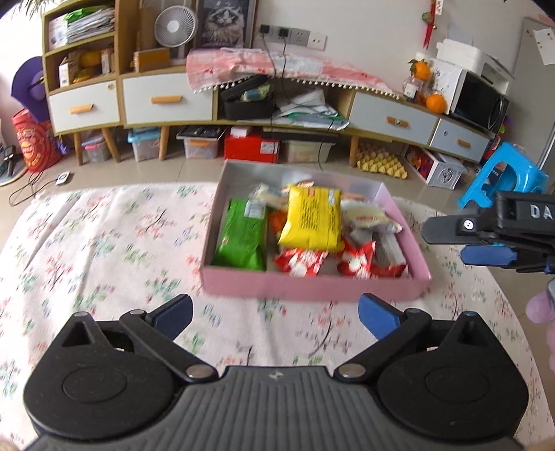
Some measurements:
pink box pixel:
x=312, y=286
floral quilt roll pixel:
Not visible.
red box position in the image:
x=251, y=147
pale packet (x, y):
x=367, y=216
